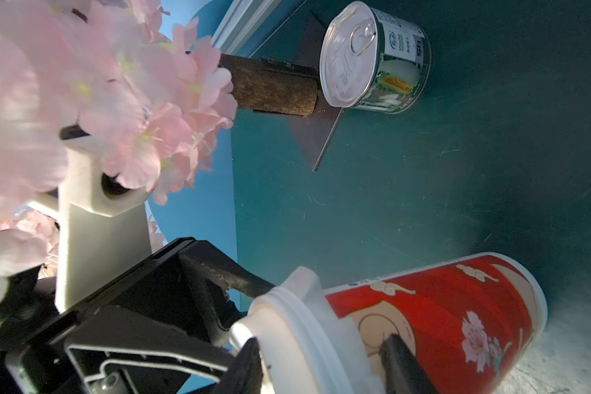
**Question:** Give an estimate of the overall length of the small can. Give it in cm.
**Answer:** 9.5cm.

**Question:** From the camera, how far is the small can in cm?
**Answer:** 20.6cm.

